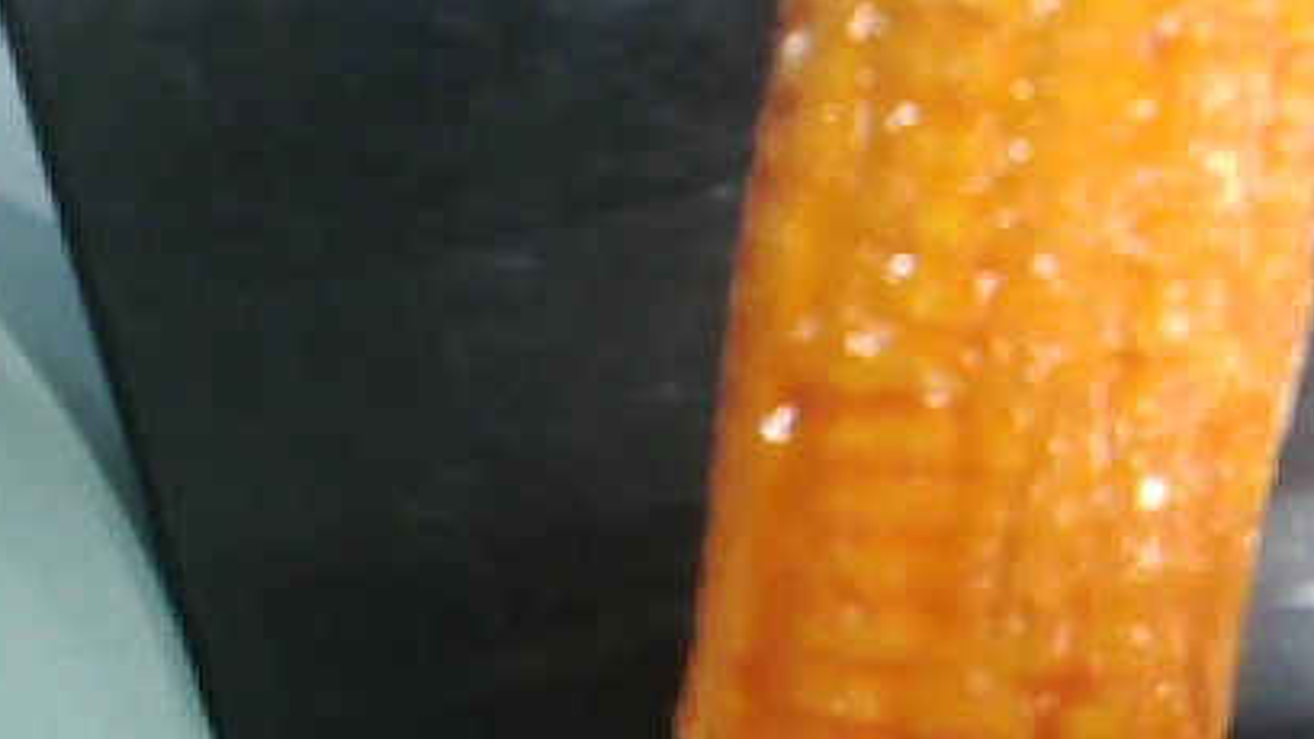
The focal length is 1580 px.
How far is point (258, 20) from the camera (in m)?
0.138
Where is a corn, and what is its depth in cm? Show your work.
Pixel: (1026, 293)
Edge pixels: (716, 480), (1255, 548)
Span in the image = √((1255 - 716)² + (548 - 480)²) = 543 px
Actual span ≈ 3.3 cm
Distance = focal length × actual span / span in the image = 1580 × 3.3 / 543 = 9.6 cm
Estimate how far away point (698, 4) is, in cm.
13.2
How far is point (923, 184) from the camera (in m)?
0.089
